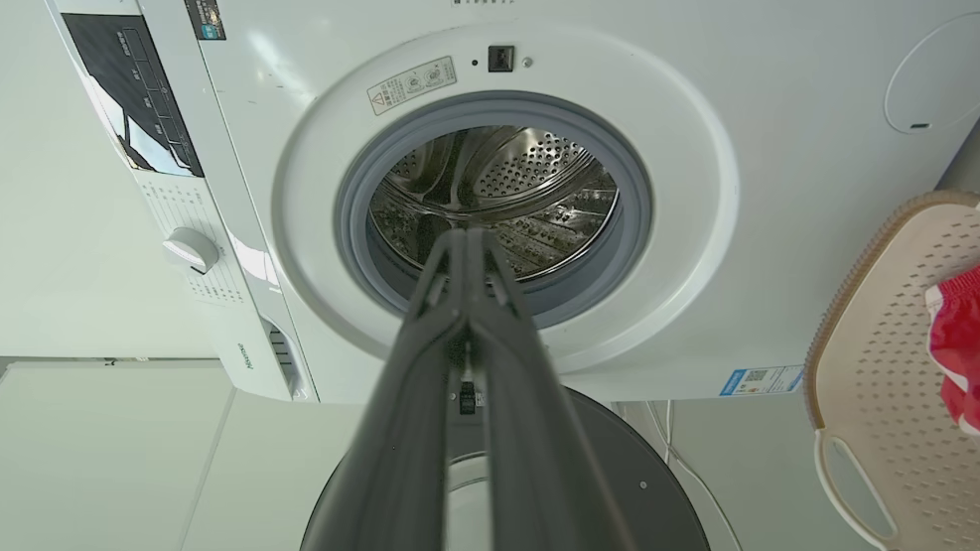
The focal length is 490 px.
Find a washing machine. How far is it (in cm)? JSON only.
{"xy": [650, 74], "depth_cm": 42.5}
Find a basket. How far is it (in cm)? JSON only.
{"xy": [872, 374], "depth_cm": 50.5}
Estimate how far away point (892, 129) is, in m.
0.45
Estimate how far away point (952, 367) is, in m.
0.39
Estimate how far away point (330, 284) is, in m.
0.58
